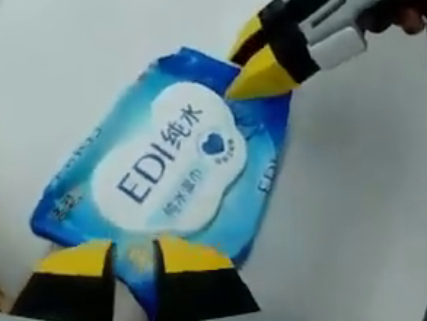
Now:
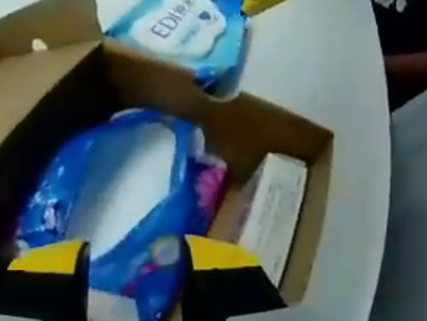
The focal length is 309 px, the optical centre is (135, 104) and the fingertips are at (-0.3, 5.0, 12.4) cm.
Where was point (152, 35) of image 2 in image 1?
[120, 198]
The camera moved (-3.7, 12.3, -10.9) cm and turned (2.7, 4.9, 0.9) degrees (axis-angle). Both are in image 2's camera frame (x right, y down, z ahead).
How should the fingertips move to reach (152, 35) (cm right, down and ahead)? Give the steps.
Same point in image 1: (120, 198)
Lens distortion: small
With the camera's turn undone = (120, 198) rotated by (-2.7, -4.9, -0.9) degrees = (95, 215)
Disparity in y = 215 - 35 = 180 px
Pixels from centre = 215 - 104 = 111 px
Depth = (focal length * move down - pixels from centre * move ahead) / disparity = (309 * 12.3 - 111 * (-10.9)) / 180 = (3800.7 - (-1209.9)) / 180 = 5010.6 / 180 = 27.8 cm
Right of the camera = (x - centre x) * depth / focal length = (152 - 135) * 27.8 / 309 = 1.5 cm
Down from the camera = (y - centre y) * depth / focal length = (35 - 104) * 27.8 / 309 = -6.2 cm
From the fingertips = (right, down, depth) - fingertips = (1.5, -6.2, 27.8) - (-0.3, 5.0, 12.4) = (1.8, -11.2, 15.4) cm
Is that point where the fingertips would close? no
